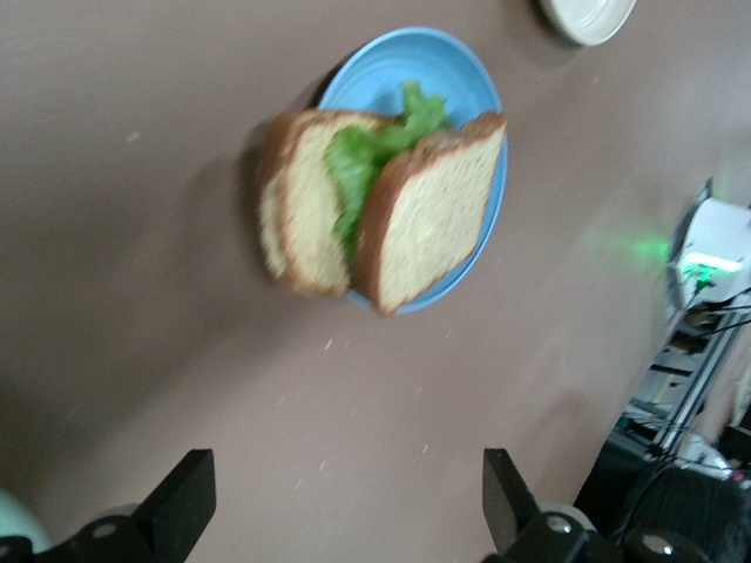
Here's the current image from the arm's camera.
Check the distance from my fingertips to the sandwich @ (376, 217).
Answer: 133 mm.
